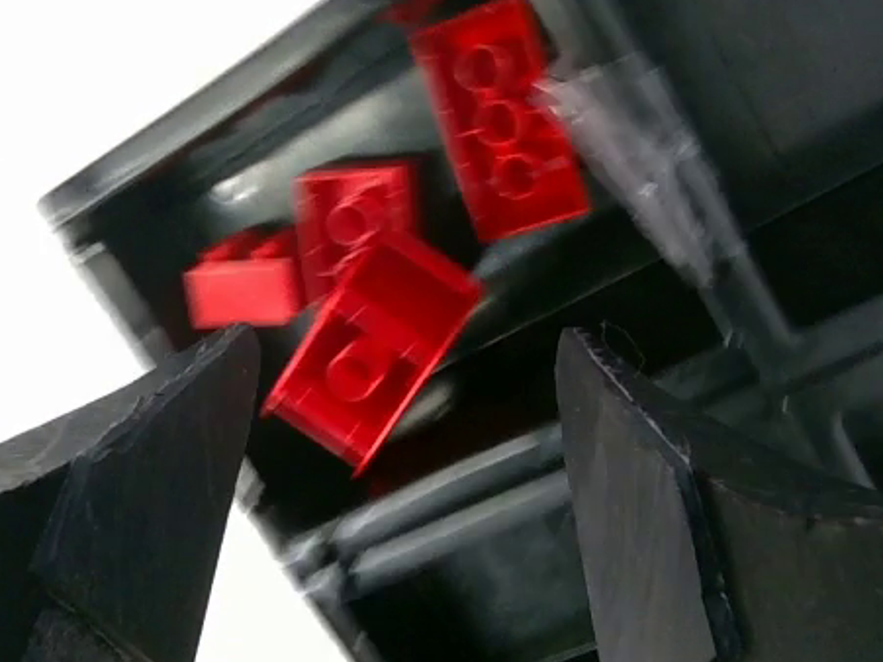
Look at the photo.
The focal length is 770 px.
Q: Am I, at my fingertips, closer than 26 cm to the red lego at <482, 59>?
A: yes
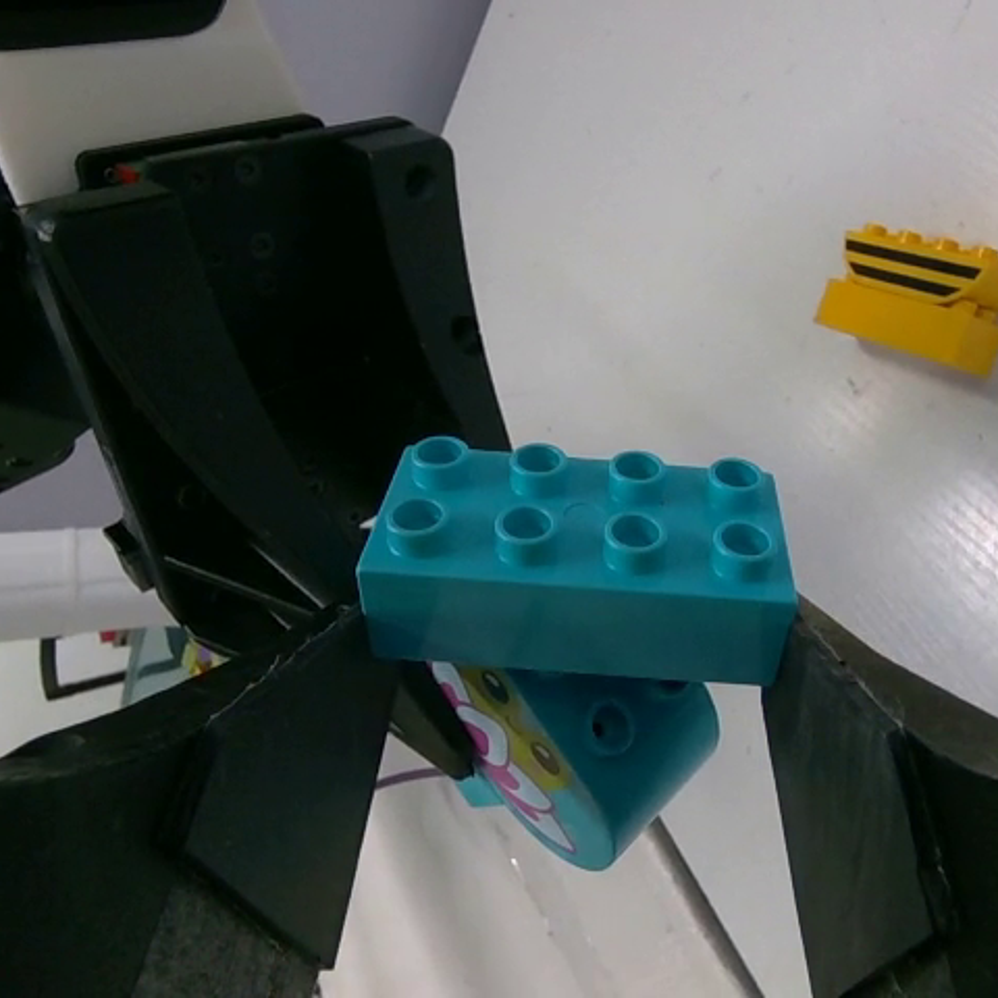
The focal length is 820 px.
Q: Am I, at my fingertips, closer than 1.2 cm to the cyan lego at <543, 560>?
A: no
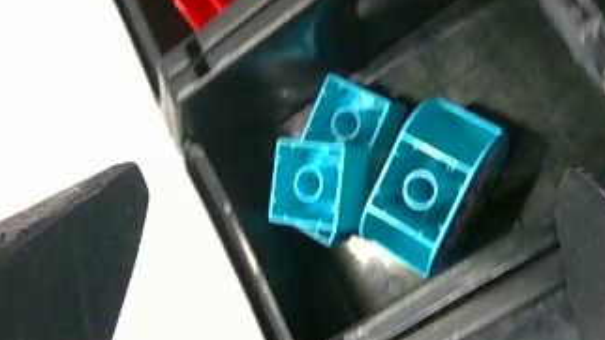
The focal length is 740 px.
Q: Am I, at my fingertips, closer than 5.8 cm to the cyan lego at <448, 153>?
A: no
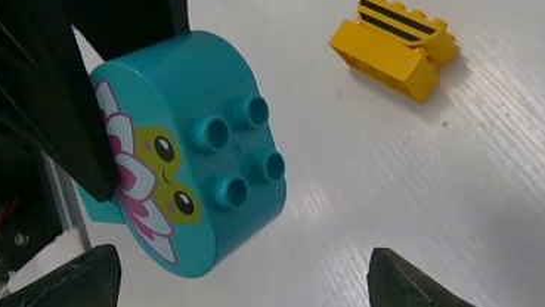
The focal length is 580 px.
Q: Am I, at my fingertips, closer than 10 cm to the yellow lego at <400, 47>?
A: no
